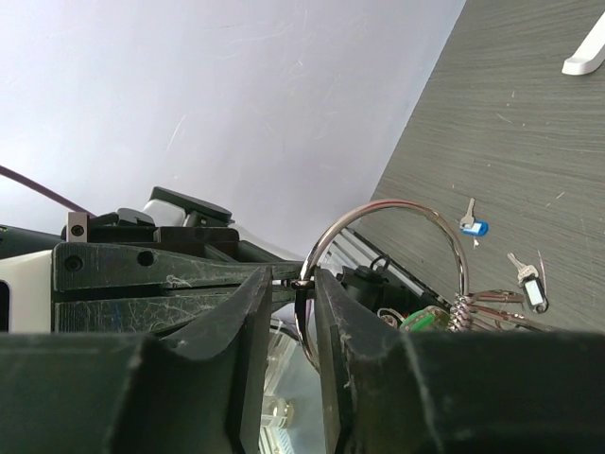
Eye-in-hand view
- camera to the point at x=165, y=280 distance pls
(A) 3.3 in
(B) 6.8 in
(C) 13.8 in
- B
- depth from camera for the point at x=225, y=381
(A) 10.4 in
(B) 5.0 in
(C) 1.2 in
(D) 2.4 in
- D
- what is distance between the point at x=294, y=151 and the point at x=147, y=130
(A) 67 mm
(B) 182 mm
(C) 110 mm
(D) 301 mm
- D
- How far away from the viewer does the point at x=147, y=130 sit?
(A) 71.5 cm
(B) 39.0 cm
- A
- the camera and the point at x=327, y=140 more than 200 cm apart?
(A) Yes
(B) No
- B
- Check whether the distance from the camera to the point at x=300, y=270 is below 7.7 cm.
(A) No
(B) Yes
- A
